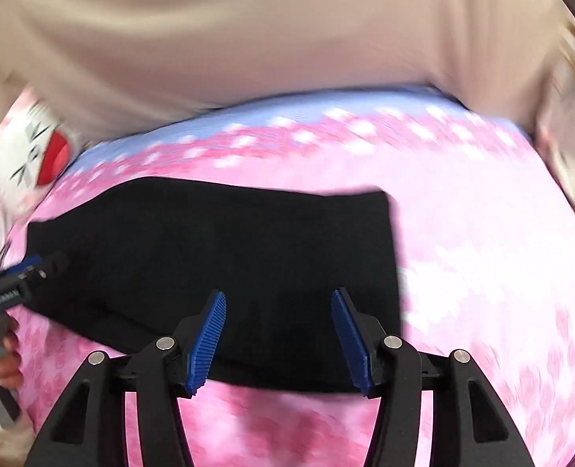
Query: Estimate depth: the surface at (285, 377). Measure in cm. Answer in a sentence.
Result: The distance between the lens and the surface at (285, 377) is 15.8 cm.
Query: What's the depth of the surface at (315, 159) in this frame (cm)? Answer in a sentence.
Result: Relative to the camera, the surface at (315, 159) sits at a depth of 33.8 cm.
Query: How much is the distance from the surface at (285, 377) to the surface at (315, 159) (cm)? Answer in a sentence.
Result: The real-world distance between the surface at (285, 377) and the surface at (315, 159) is approximately 28.0 cm.
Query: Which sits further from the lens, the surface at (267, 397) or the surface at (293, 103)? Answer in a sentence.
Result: Depth comparison of the surface at (293, 103) and the surface at (267, 397): the farther is the surface at (293, 103).
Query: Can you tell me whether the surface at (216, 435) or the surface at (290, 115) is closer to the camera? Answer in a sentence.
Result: Between the surface at (216, 435) and the surface at (290, 115), the one closer to the camera is the surface at (216, 435).
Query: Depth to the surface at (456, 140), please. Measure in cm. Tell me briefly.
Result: The scene depth at the surface at (456, 140) is 33.1 cm.
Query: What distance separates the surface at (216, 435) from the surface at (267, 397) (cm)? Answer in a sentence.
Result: distance from the surface at (216, 435) to the surface at (267, 397) is roughly 5.3 cm
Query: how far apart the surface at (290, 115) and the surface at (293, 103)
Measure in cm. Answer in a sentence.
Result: Going straight from the surface at (290, 115) to the surface at (293, 103) covers 4.5 cm.
